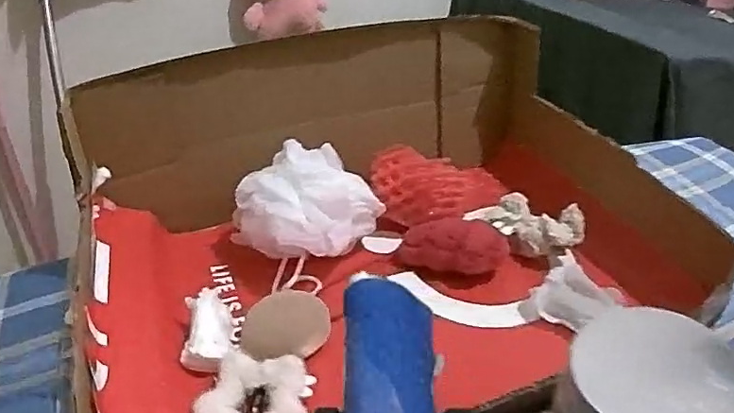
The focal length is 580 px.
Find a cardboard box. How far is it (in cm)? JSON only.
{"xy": [176, 133], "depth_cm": 38.9}
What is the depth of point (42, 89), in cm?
101.2
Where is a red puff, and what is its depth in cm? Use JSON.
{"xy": [448, 244], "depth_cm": 37.0}
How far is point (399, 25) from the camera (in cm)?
40.7
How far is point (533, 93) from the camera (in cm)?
45.4
